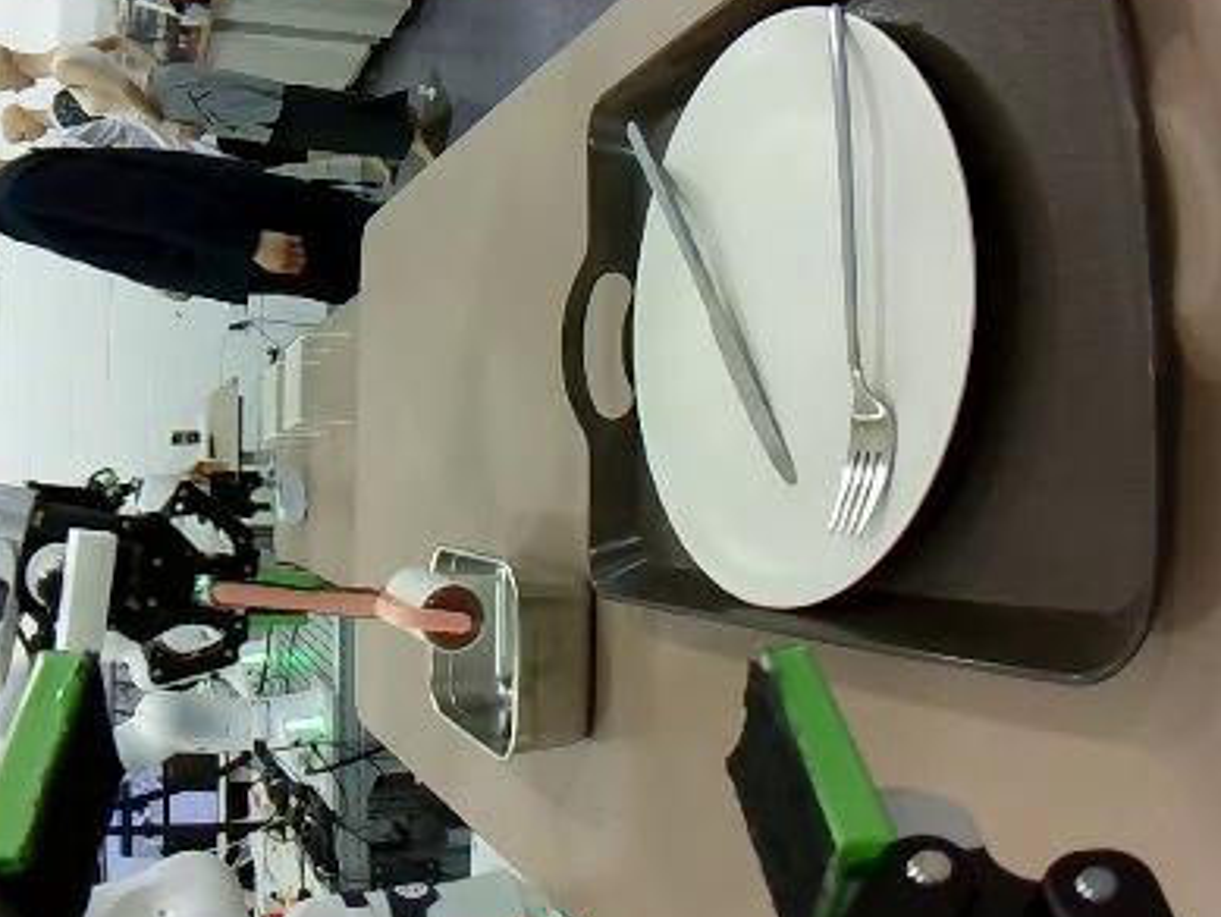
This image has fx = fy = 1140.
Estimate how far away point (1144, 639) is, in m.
0.282
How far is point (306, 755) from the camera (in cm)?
228.3
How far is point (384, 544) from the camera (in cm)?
120.6
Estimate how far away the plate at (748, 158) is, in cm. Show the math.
Physical size ≈ 24.3 cm
Edges: (777, 607), (828, 41)
Size in pixels = √((828 - 777)² + (607 - 41)²) = 568 px
Depth = focal length · physical size / size in pixels = 1140 · 24.3 / 568 = 48.8 cm
